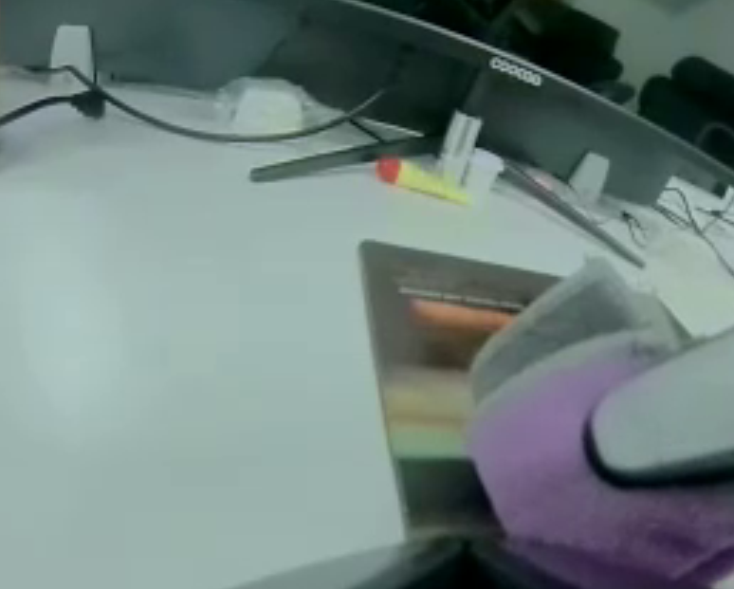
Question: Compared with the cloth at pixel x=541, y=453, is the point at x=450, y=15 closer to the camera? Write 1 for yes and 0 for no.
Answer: 0

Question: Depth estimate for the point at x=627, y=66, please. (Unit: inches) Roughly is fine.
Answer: 12

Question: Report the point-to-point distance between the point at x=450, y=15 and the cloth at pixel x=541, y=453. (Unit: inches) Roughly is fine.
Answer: 12

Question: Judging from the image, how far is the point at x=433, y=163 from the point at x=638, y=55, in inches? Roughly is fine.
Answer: 8

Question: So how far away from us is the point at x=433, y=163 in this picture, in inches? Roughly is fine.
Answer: 15

